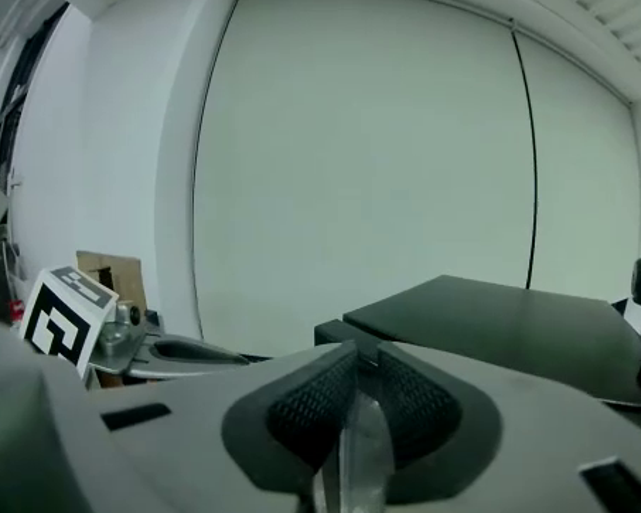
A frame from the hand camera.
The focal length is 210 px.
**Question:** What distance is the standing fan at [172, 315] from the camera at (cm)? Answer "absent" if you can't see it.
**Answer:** absent

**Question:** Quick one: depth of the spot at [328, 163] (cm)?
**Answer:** 87.6

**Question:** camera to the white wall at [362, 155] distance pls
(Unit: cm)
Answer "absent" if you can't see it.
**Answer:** 85.1

